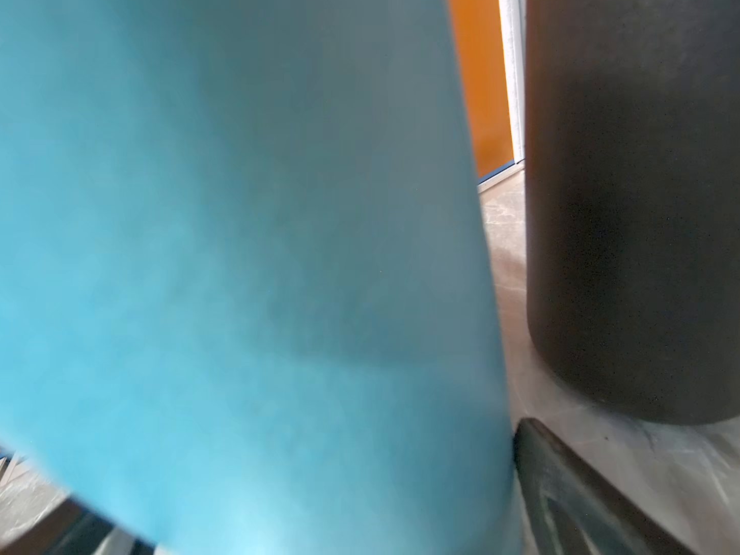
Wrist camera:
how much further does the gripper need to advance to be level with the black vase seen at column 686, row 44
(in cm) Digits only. 3.8
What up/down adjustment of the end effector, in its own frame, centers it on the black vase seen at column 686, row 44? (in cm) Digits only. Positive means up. 9.1
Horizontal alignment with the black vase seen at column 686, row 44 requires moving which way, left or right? right
